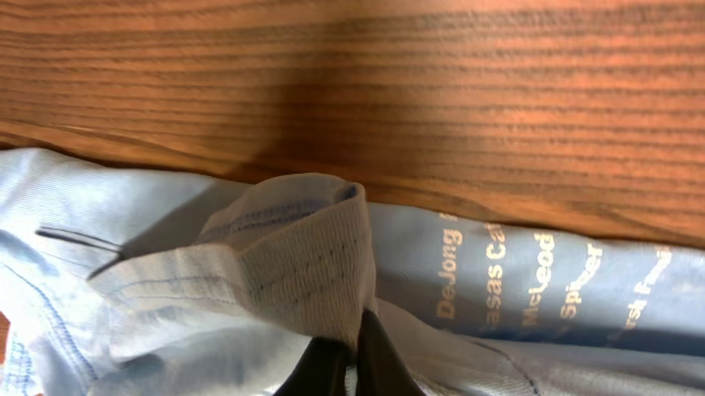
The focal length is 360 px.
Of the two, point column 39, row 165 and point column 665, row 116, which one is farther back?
Point column 39, row 165.
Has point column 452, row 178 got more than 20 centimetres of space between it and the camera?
No.
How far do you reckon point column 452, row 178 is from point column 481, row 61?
5.1 centimetres.
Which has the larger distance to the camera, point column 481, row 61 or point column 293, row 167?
Point column 293, row 167.
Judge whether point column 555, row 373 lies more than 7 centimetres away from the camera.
Yes.
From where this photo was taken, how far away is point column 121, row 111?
16.3 centimetres.
